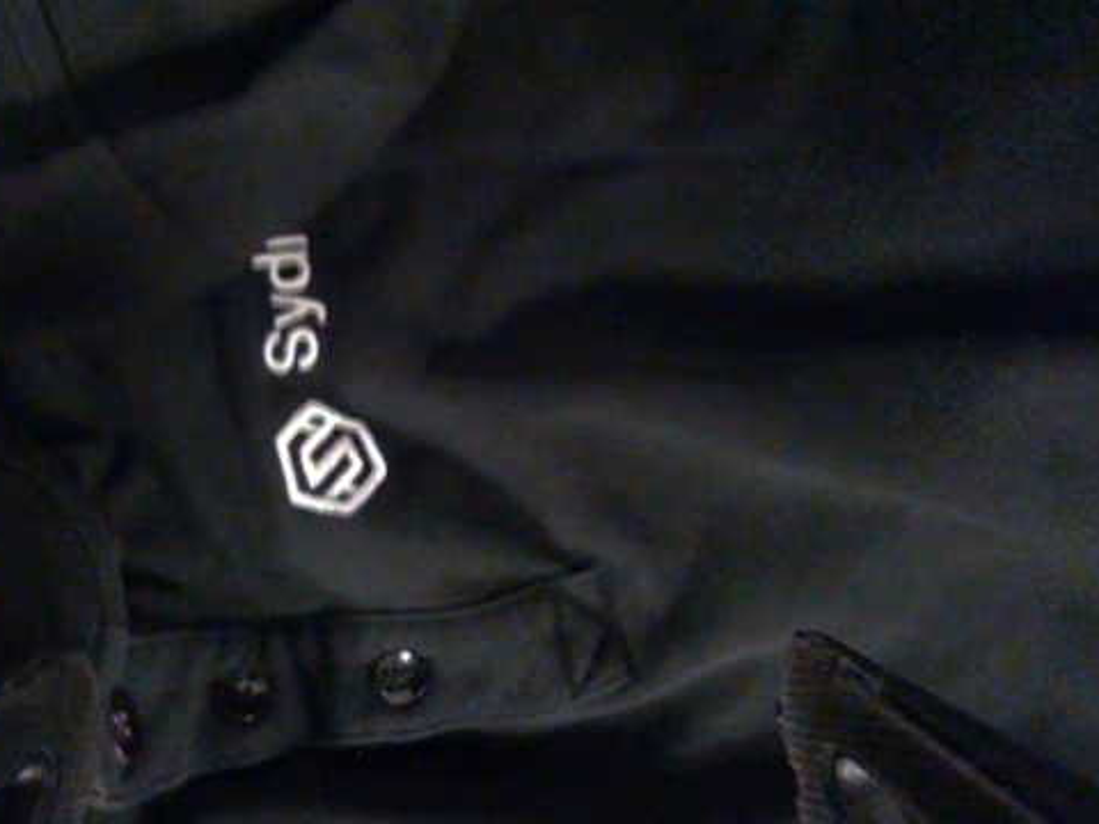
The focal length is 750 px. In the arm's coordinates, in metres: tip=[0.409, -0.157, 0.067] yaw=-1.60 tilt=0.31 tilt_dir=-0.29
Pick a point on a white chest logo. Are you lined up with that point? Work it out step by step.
White chest logo: pixel (323, 458)
Going straight down, the gripper lands at: (415, 517)
Gap right in the image ≈ -0.020 m
Gap up in the image ≈ 0.013 m
Image right, in the arm's axes = (cos(yaw), sin(yaw)) = (cos(-1.60), sin(-1.60)) = (-0.029, -1.000)
Image up, in the arm's axes = (-sin(yaw), cos(yaw)) = (1.000, -0.029)
Move = gap right × image right + gap up × image up = -0.020 × (-0.029, -1.000) + 0.013 × (1.000, -0.029) = (0.014, 0.020) m
New position = tip + move = (0.409, -0.157) + (0.014, 0.020) = (0.423, -0.137) m
Length of the move = √(0.014² + 0.020²) = 0.024 m
Lined up (within 0.02 m)? 0.024 ≥ 0.02, so no
